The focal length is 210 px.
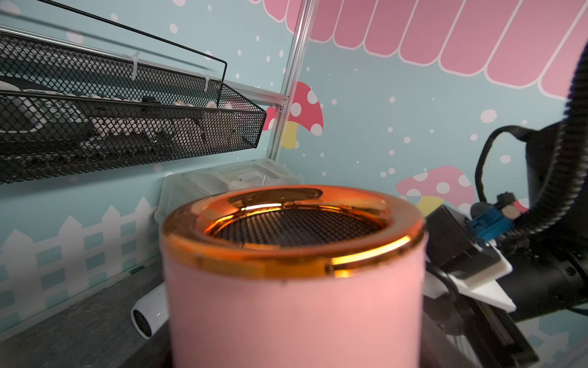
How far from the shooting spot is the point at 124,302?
41.8cm

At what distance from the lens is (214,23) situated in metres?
0.462

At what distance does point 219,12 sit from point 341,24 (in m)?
0.372

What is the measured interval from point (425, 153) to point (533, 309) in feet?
1.646

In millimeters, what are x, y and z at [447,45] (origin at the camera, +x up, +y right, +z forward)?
(319, 385, 525)

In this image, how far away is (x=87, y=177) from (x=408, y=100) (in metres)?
0.762

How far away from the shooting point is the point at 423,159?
23.58 inches

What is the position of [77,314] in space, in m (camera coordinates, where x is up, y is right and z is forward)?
(-0.235, -0.405, 0.379)

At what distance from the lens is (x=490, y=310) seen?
0.159 meters

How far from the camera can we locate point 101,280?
45.9cm

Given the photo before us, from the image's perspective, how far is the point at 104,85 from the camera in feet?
1.035

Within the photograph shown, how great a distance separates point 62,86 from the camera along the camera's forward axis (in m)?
0.281

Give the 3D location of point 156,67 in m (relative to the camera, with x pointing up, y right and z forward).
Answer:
(0.183, -0.246, 0.359)

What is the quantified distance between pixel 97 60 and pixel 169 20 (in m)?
0.160

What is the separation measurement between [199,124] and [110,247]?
1.193 feet

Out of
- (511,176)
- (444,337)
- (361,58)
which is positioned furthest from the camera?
(361,58)

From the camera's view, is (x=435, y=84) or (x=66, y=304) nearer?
(x=66, y=304)

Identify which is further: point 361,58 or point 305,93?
point 305,93

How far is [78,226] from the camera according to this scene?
1.274 ft

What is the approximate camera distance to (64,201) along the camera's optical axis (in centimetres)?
35.8

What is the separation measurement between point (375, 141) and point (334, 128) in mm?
142

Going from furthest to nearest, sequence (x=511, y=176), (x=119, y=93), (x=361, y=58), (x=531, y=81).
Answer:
(x=361, y=58) → (x=511, y=176) → (x=531, y=81) → (x=119, y=93)

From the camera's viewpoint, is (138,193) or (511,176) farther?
(511,176)
